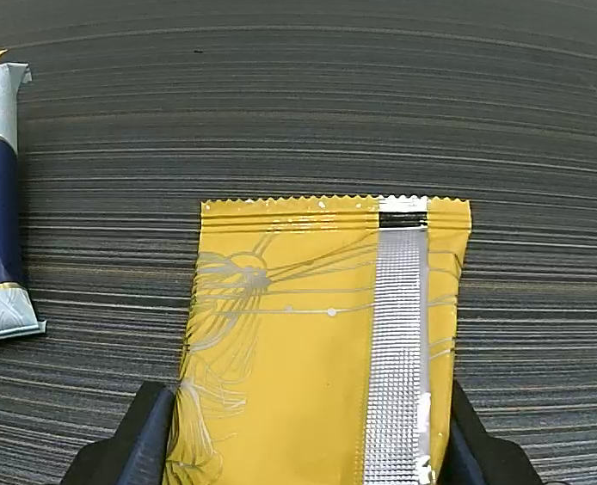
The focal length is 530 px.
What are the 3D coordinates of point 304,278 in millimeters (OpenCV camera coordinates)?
(2, 9, 132)

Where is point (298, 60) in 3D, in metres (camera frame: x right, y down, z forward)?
(0.000, -0.085, 0.239)

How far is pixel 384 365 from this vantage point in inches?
4.39

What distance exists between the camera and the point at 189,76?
231 millimetres

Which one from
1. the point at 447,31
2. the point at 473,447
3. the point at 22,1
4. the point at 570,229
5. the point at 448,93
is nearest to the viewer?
the point at 473,447

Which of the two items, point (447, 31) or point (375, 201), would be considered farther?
point (447, 31)

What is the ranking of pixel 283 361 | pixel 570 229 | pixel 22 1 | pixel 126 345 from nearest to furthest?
1. pixel 283 361
2. pixel 126 345
3. pixel 570 229
4. pixel 22 1

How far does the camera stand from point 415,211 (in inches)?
5.57

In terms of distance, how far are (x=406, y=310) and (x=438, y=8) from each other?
230 millimetres

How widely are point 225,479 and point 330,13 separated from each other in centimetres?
24.7

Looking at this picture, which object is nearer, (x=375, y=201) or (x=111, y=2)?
(x=375, y=201)

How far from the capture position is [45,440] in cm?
12.4

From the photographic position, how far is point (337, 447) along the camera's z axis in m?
0.101

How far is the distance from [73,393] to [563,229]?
0.546ft

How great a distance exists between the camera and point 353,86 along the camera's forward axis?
0.224 metres

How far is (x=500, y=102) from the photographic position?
22.0cm

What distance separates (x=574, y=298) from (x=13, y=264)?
17.3 cm

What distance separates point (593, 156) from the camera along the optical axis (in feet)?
0.652

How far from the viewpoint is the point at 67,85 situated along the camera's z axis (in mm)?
233

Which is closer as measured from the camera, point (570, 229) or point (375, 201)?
point (375, 201)

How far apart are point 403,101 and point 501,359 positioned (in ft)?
0.396

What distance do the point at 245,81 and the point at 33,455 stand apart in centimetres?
17.2

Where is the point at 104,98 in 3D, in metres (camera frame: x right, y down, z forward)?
(-0.087, -0.065, 0.223)
